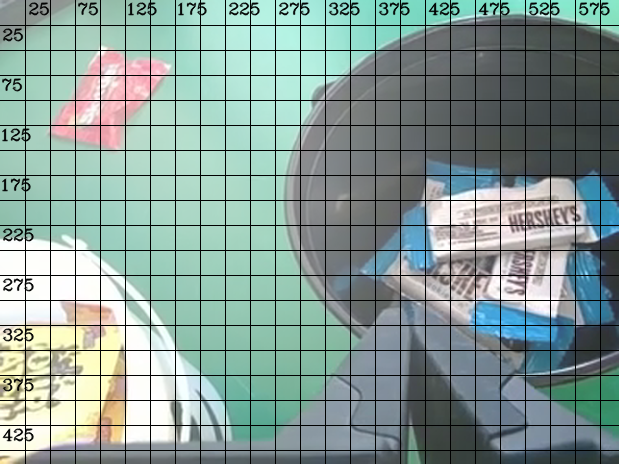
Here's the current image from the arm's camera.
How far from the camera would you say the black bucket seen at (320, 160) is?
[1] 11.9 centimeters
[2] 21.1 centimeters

[2] 21.1 centimeters

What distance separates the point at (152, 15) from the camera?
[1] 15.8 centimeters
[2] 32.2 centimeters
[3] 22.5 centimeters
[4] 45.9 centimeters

[4] 45.9 centimeters

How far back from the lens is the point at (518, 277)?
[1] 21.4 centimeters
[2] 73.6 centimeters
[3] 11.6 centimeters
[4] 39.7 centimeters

[1] 21.4 centimeters

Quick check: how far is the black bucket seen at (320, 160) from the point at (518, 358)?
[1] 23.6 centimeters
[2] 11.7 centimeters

[2] 11.7 centimeters

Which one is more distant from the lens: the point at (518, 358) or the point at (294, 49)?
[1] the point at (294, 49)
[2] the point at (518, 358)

[1] the point at (294, 49)

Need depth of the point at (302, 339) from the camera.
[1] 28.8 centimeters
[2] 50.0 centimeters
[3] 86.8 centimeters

[1] 28.8 centimeters

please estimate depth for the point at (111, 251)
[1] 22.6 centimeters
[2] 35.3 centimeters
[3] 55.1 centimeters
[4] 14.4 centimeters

[2] 35.3 centimeters

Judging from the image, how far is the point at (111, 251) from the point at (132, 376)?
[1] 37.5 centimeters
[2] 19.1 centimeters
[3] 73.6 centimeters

[2] 19.1 centimeters

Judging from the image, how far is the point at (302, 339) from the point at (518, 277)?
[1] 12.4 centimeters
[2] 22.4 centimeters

[1] 12.4 centimeters

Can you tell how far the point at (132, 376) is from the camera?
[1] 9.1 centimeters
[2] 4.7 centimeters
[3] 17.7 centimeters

[3] 17.7 centimeters

